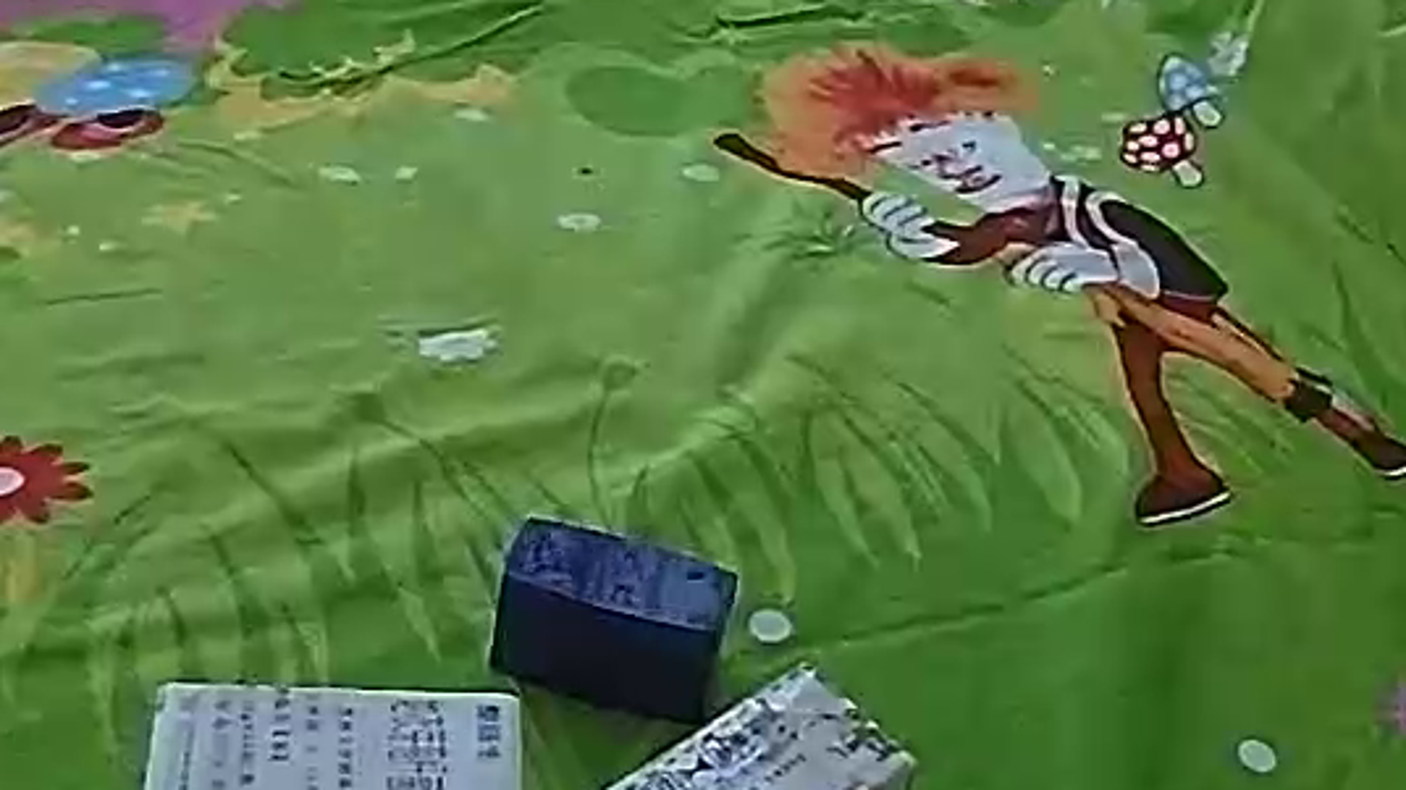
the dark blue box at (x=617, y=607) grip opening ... 4.9 centimeters
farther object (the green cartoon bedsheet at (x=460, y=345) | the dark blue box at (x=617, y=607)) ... The green cartoon bedsheet
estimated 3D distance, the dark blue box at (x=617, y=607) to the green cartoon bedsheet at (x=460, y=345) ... 13.0 centimeters
